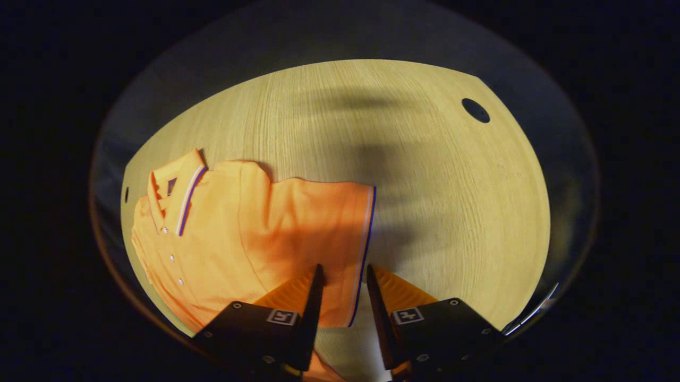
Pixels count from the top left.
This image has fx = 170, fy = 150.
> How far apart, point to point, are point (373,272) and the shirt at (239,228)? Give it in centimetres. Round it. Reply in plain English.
I get 13 cm.
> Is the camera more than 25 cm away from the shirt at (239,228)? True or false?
False
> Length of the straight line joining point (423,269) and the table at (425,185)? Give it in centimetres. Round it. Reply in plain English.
About 9 cm, straight-line.
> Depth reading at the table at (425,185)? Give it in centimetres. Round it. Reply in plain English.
I'd estimate 15 cm.
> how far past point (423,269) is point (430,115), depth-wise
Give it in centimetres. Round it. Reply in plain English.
My estimate is 3 cm.
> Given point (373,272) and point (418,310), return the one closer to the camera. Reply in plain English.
Point (418,310) is closer.
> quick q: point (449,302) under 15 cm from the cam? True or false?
True
